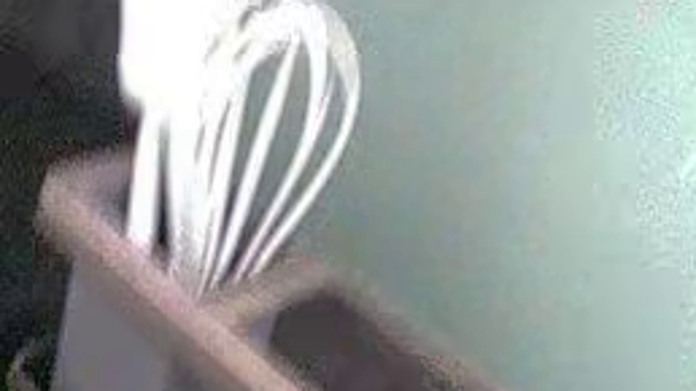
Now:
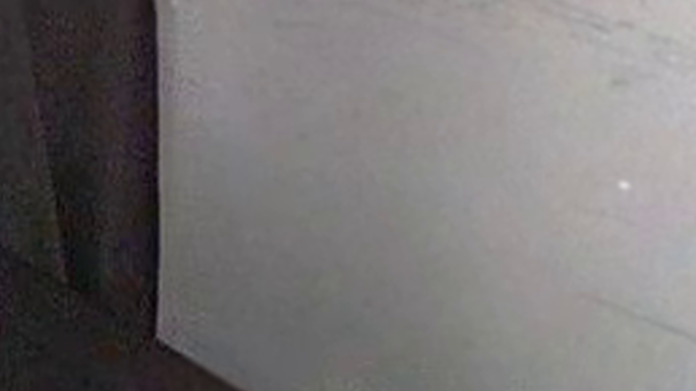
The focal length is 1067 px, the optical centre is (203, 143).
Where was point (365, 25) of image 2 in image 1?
out of view
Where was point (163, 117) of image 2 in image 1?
hidden
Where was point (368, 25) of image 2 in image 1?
out of view
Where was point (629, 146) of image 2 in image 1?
out of view
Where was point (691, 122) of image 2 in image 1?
out of view
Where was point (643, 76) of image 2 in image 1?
out of view
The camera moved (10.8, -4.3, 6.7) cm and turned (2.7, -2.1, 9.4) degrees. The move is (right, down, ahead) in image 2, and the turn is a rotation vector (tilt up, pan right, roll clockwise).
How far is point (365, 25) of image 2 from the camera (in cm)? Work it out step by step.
Same point in image 1: out of view, so can't triangulate
Depth by eye: about 79.2 cm
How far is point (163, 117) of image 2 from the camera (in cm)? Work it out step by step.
Same point in image 1: hidden, so can't triangulate
Depth by eye: about 97.6 cm
